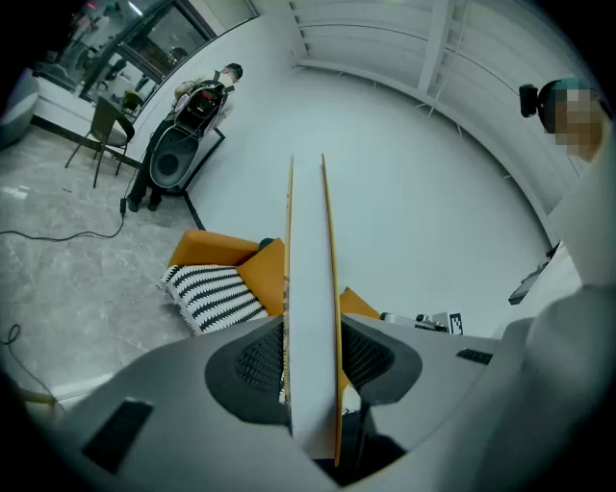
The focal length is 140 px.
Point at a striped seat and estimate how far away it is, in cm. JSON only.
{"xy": [213, 293], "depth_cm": 61.5}
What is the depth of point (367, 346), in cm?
7.0
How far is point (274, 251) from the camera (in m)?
1.01
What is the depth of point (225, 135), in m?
1.54
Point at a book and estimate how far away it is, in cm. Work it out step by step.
Location: (310, 279)
Edge pixels: (284, 310), (340, 309)
Size in pixels = √((340 - 284)² + (310 - 309)²) = 56 px
True size ≈ 3.8 cm
Distance = focal length · true size / size in pixels = 140 · 3.8 / 56 = 9.5 cm
